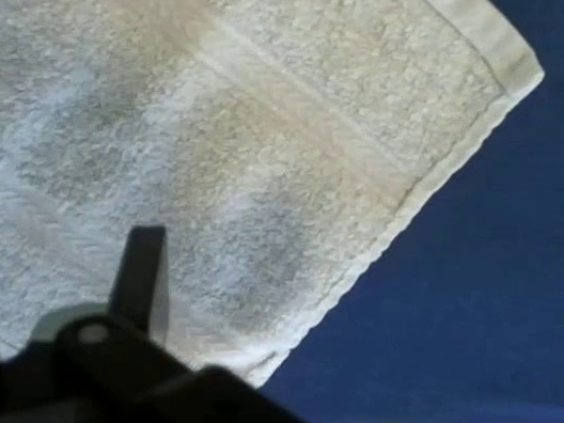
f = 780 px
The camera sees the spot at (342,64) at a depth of 28.3 centimetres.
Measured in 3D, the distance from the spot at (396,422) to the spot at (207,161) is 13.9 centimetres.
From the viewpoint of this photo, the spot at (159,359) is 11.0 centimetres away.
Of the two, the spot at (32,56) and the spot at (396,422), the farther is the spot at (396,422).
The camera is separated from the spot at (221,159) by 29.2 centimetres.
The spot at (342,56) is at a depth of 28.2 centimetres.
